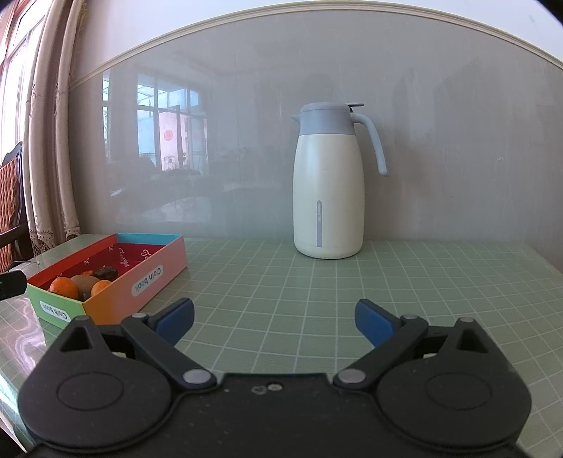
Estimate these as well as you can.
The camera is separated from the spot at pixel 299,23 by 43.8 cm.
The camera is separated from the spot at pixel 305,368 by 21.7 cm.
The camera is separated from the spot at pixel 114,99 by 58.9 cm.
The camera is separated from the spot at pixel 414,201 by 50.3 cm.
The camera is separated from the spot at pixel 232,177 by 58.0 cm.
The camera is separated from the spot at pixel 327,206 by 41.8 cm.
